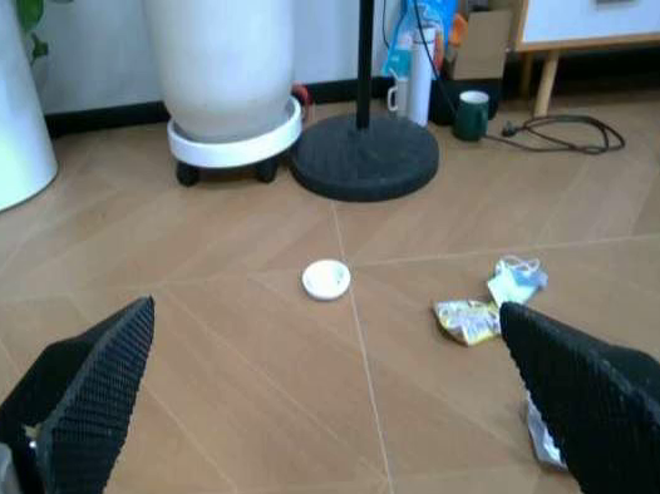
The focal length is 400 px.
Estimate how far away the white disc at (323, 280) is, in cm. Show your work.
Actual size ≈ 9.6 cm
Opposite edges: (301, 280), (350, 280)
Apparent size = 350 - 301 = 49 px
Depth = focal length * actual size / apparent size = 400 * 9.6 / 49 = 78.4 cm
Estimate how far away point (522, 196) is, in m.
0.979
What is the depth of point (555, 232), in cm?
87.1
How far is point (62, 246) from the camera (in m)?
1.004
